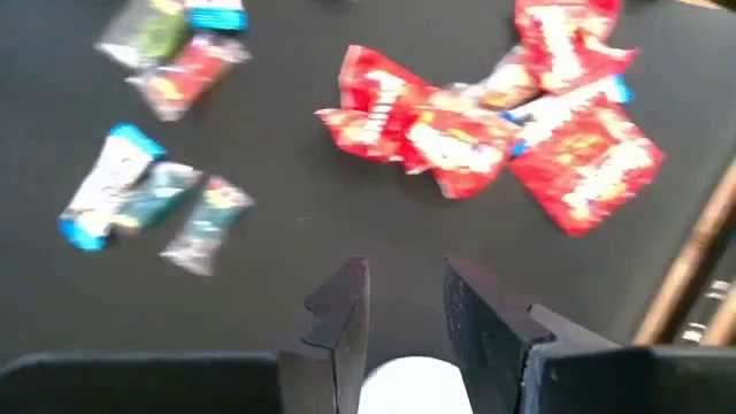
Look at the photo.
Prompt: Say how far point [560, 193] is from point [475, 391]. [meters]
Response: about 0.23 m

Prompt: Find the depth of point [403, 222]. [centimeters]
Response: about 29 cm

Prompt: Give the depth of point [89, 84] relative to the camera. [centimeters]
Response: about 28 cm

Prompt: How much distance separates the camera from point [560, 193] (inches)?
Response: about 11 in

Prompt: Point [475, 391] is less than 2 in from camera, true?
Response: no

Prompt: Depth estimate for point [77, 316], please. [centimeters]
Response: about 30 cm

